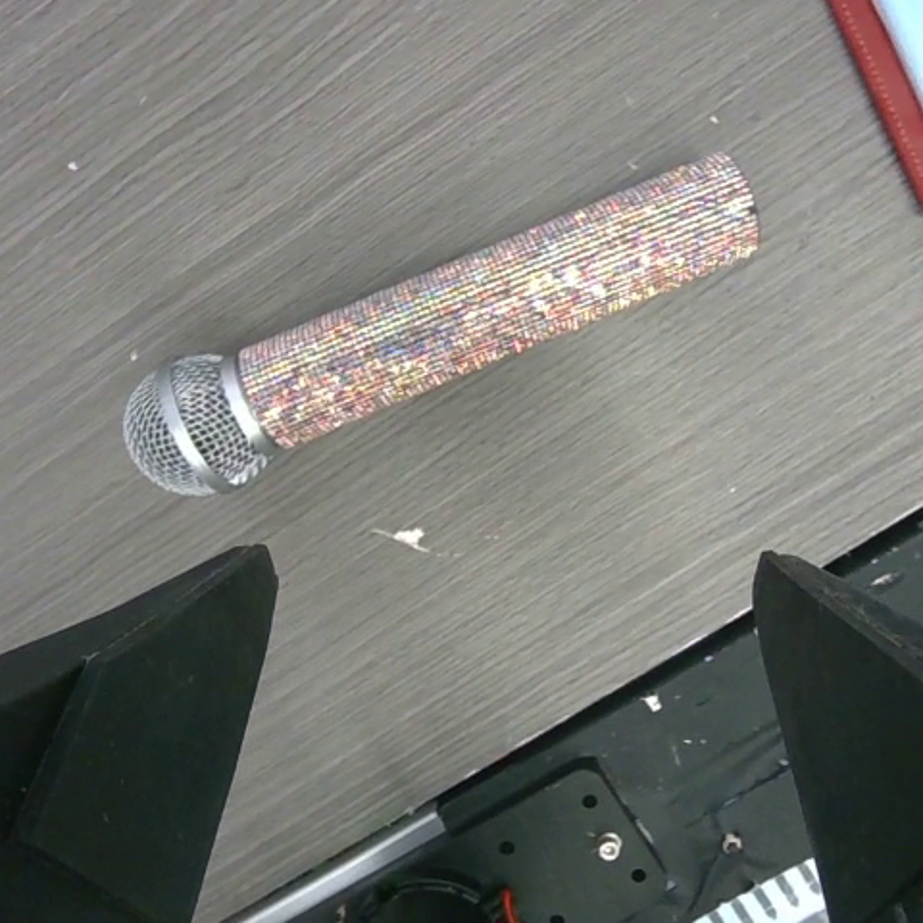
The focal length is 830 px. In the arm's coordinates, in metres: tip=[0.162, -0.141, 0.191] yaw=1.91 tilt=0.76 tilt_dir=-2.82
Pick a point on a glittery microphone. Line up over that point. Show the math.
Glittery microphone: pixel (218, 412)
Spot straight below the gripper: (509, 458)
Error right in the picture ~ -0.097 m
Error up in the picture ~ 0.020 m
Picture right, in the arm's axes = (cos(yaw), sin(yaw)) = (cos(1.91), sin(1.91)) = (-0.333, 0.943)
Picture up, in the arm's axes = (-sin(yaw), cos(yaw)) = (-0.943, -0.333)
Move = error right * picture right + error up * picture up = -0.097 * (-0.333, 0.943) + 0.020 * (-0.943, -0.333) = (0.013, -0.098) m
Goal = tip + move = (0.162, -0.141) + (0.013, -0.098) = (0.175, -0.239) m
Distance to move = sqrt(0.013**2 + (-0.098)**2) = 0.099 m
Lined up already (within 0.02 m)? 0.099 >= 0.02, so no
